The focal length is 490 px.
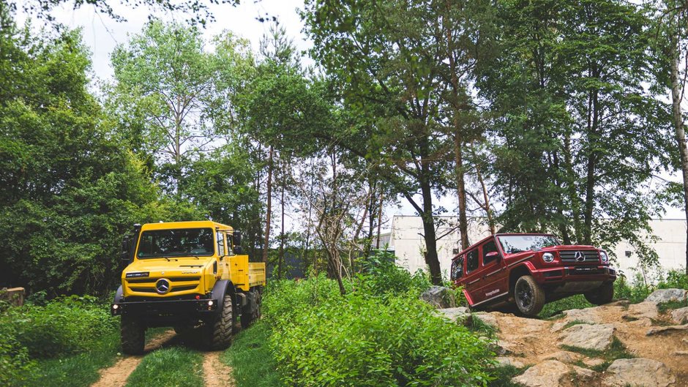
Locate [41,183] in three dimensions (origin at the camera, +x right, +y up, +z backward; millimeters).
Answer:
(-11114, 376, -18078)

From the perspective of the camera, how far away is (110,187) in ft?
58.7

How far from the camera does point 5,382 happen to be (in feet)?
21.2

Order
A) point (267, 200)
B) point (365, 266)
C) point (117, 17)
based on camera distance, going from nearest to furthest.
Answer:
1. point (117, 17)
2. point (365, 266)
3. point (267, 200)

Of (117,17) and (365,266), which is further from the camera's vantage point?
(365,266)

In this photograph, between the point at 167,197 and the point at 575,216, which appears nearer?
the point at 575,216

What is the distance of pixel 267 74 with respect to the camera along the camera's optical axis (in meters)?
21.4

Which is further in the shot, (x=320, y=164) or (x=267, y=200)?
(x=267, y=200)

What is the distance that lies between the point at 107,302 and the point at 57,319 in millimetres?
7172

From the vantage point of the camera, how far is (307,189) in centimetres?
1789

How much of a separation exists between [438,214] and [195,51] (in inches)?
776

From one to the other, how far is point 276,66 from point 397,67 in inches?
255

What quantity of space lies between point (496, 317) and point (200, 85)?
27.4 m

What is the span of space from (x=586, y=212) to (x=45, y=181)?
20192 millimetres

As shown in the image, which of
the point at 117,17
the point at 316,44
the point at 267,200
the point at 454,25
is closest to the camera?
the point at 316,44

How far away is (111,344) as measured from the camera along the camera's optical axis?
1095 cm

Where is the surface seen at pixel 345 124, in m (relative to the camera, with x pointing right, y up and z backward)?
(0.08, 3.00, -21.45)

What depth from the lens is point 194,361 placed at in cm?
943

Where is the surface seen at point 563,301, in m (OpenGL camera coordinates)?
(6.46, -3.16, -14.45)

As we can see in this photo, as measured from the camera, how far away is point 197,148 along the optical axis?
30.7 meters

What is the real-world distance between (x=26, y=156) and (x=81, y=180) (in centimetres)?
186

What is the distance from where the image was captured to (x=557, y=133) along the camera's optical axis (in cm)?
1817

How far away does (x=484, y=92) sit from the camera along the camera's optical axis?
66.8 feet
